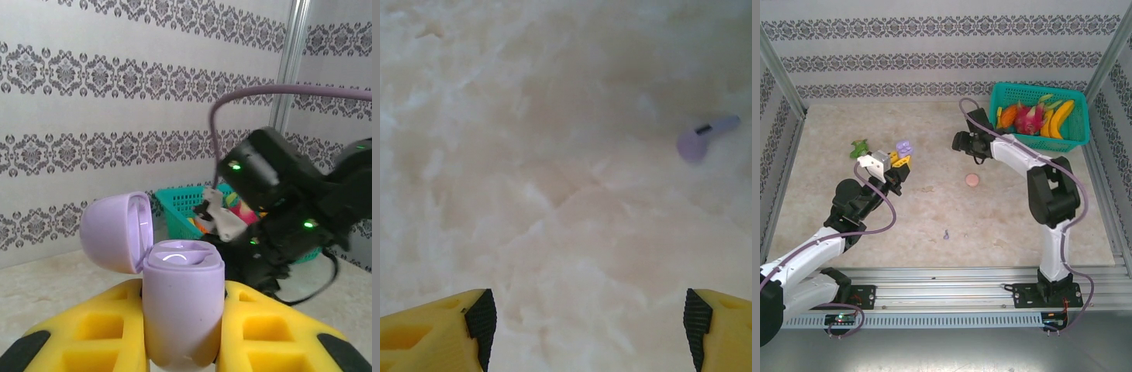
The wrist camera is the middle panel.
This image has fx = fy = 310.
**aim check on the purple earbud at (x=706, y=135), tolerance 3 centimetres
True or false?**
false

**Give the depth of the purple earbud at (x=706, y=135) relative to the camera. I need it in cm. No need to be exact. Just the number.**
16

